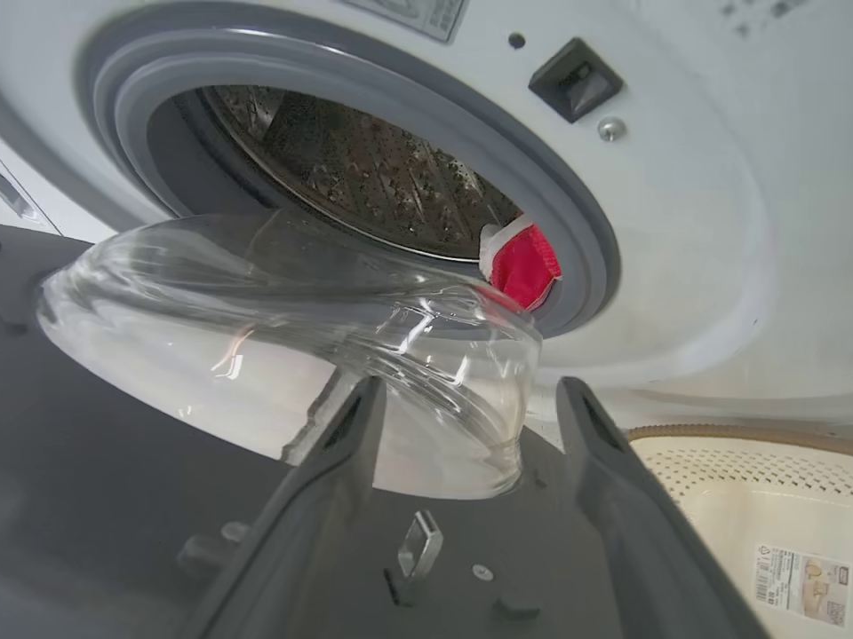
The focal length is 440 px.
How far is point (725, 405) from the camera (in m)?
0.368
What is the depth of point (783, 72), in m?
0.114
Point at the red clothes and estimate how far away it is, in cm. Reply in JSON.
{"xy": [524, 266], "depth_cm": 36.3}
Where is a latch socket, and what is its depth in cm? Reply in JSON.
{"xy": [574, 80], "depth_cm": 14.4}
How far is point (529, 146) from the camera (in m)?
0.177
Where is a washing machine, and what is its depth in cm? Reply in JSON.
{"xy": [732, 222], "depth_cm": 18.3}
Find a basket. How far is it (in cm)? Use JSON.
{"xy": [777, 498], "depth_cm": 44.5}
